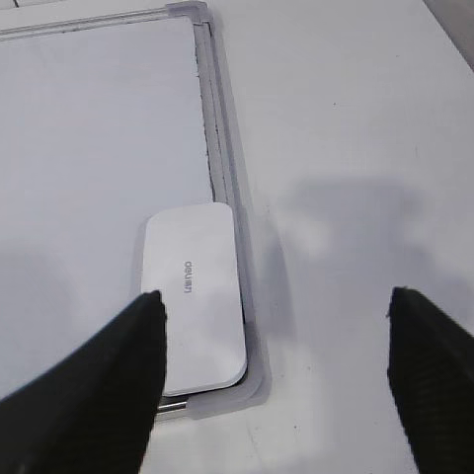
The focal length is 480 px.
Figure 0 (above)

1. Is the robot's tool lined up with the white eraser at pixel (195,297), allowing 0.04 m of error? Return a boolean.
false
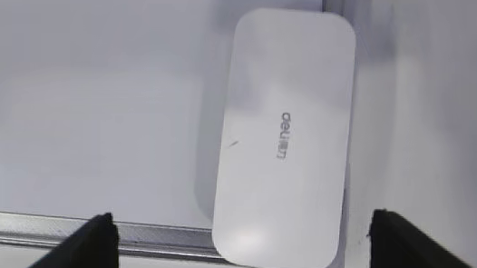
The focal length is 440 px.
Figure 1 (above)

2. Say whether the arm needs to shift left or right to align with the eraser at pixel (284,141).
right
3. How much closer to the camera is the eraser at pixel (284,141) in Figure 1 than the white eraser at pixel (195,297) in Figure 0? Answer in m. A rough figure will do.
0.08 m
